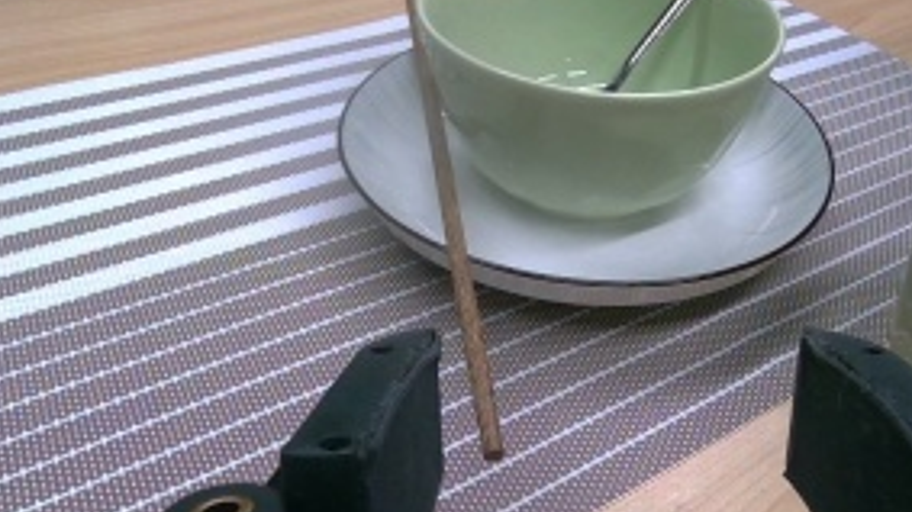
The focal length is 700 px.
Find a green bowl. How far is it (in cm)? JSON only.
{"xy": [533, 20], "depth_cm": 27.5}
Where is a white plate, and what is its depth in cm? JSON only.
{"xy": [671, 252], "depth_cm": 25.0}
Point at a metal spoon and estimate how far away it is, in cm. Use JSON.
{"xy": [678, 1], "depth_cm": 26.0}
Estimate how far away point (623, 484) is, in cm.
19.4
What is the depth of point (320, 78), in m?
0.332
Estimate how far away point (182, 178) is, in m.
0.273
